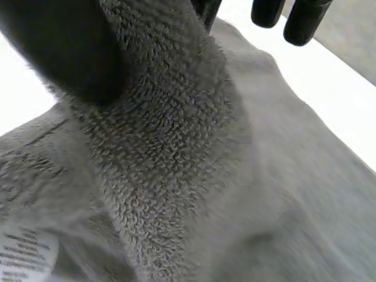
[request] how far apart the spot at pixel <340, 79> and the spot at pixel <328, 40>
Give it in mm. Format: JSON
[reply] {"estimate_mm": 147}
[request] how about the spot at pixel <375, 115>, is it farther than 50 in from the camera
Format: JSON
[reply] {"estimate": false}
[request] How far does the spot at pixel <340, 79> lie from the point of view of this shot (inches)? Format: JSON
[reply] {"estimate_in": 24.0}
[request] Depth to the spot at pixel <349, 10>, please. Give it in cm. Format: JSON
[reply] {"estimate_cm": 67.1}
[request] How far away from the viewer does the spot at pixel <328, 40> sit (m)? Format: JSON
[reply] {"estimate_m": 0.713}
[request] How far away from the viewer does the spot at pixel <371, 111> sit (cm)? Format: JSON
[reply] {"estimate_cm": 55.6}
